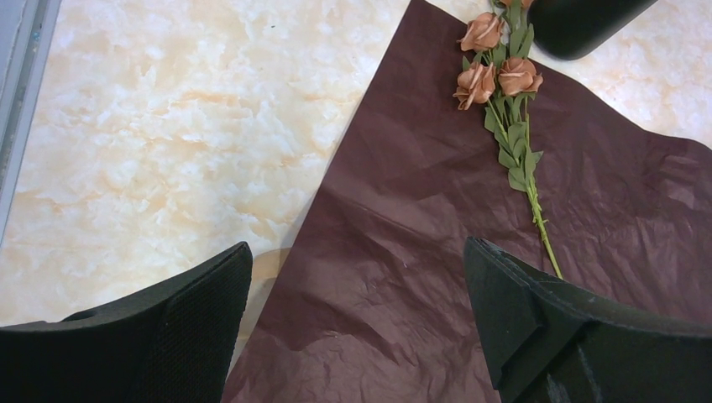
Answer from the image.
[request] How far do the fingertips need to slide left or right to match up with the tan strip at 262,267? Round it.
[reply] Left by 9cm.
